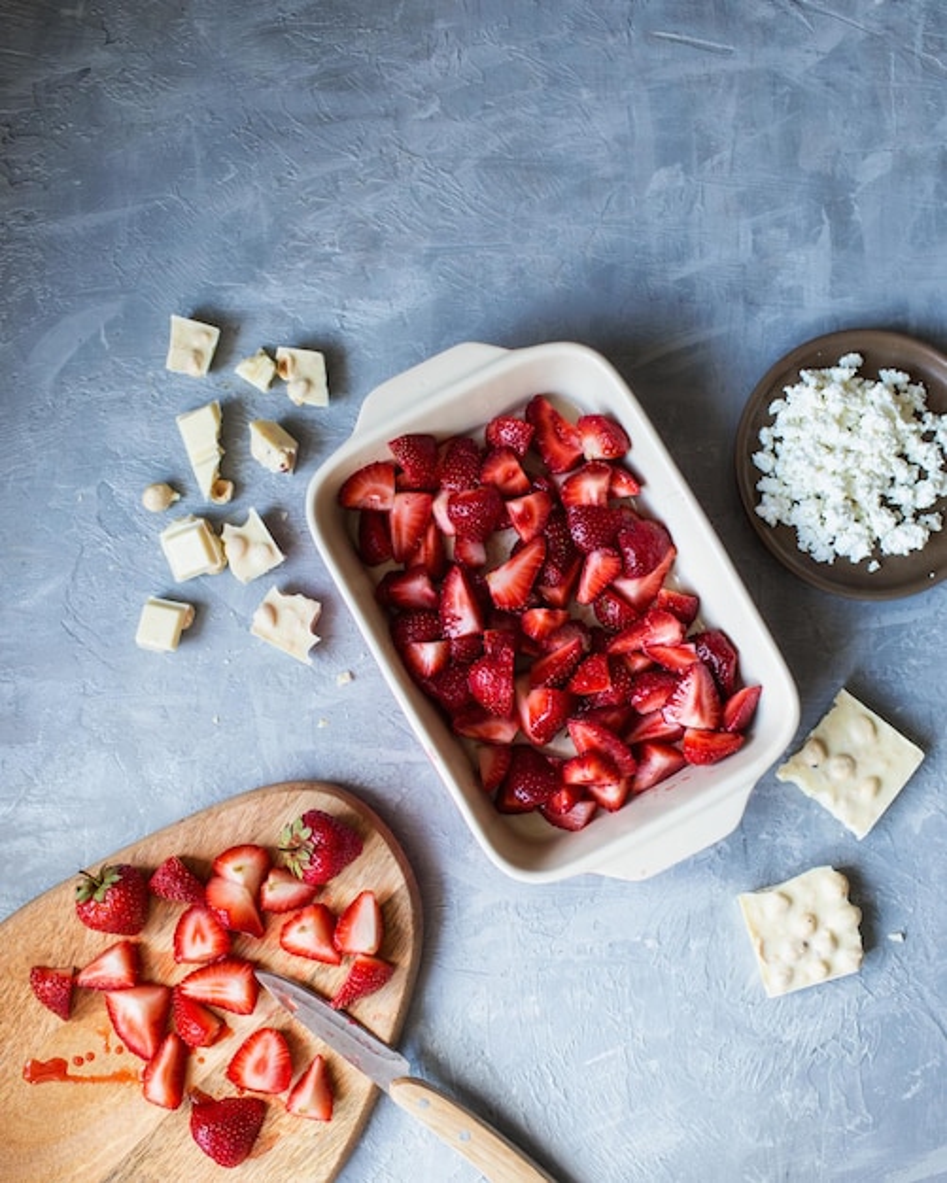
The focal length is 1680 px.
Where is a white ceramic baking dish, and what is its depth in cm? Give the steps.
Position in the image: (696, 565)
Edge pixels: (439, 354), (685, 857)
Apparent size = √((685 - 439)² + (857 - 354)²) = 560 px
Physical size ≈ 25.4 cm
Distance from the camera = focal length × physical size / apparent size = 1680 × 25.4 / 560 = 76.2 cm
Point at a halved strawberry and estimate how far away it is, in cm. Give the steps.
Position in the image: (223, 985)
Edge pixels: (178, 983), (258, 989)
Apparent size = √((258 - 178)² + (989 - 983)²) = 80 px
Physical size ≈ 3.8 cm
Distance from the camera = focal length × physical size / apparent size = 1680 × 3.8 / 80 = 79.8 cm
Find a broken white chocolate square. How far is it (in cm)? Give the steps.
Position in the image: (853, 764)
Edge pixels: (840, 821), (866, 707)
Apparent size = √((866 - 840)² + (821 - 707)²) = 117 px
Physical size ≈ 5.7 cm
Distance from the camera = focal length × physical size / apparent size = 1680 × 5.7 / 117 = 81.8 cm
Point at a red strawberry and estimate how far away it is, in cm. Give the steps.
Position in the image: (318, 845)
Edge pixels: (282, 849), (361, 841)
Apparent size = √((361 - 282)² + (849 - 841)²) = 79 px
Physical size ≈ 3.8 cm
Distance from the camera = focal length × physical size / apparent size = 1680 × 3.8 / 79 = 80.8 cm
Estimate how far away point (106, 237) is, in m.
0.832
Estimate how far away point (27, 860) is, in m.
0.834
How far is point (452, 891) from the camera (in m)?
0.824
